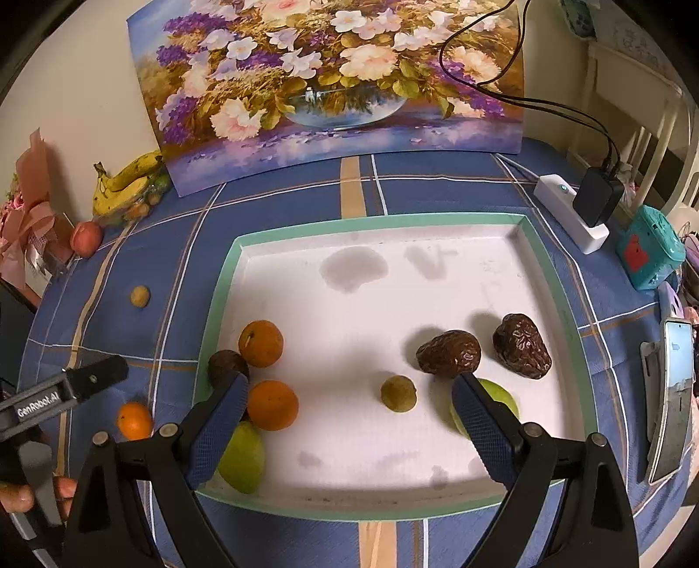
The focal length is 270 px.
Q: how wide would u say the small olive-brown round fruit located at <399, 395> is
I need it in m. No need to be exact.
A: 0.02 m.
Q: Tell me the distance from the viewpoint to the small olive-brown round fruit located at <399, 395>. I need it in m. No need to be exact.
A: 0.16 m.
